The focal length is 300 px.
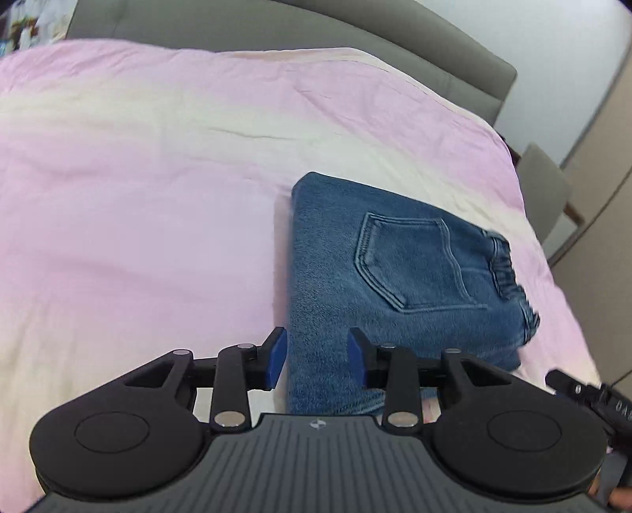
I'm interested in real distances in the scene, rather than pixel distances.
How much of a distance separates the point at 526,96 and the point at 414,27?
31.02 inches

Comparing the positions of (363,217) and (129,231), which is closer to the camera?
(129,231)

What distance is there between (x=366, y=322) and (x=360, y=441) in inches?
7.25

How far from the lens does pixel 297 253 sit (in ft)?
0.866

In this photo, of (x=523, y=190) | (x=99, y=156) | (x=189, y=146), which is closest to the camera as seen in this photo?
(x=99, y=156)

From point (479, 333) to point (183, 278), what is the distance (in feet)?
0.927

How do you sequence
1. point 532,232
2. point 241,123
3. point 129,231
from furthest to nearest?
point 532,232, point 241,123, point 129,231

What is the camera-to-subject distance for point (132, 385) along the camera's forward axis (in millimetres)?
70

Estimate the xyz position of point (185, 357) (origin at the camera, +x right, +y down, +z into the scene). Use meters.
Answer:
(-0.044, 0.032, 0.088)

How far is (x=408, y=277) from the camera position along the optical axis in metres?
0.287

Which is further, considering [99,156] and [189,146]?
[189,146]

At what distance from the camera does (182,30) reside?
656 millimetres

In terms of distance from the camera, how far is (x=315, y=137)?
47.7 centimetres

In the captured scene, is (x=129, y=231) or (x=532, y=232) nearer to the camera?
(x=129, y=231)

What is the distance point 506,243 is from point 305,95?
1.708 ft

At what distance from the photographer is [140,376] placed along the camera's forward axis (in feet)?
0.241

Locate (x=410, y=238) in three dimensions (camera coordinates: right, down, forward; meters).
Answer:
(0.106, -0.027, 0.320)

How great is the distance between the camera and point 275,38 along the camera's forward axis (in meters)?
0.744

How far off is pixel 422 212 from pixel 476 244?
92 mm

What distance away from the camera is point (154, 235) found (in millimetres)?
232

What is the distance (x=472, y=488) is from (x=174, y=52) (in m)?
0.846

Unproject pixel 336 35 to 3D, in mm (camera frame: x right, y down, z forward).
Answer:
(68, -770, 777)

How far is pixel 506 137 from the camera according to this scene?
4.102 ft
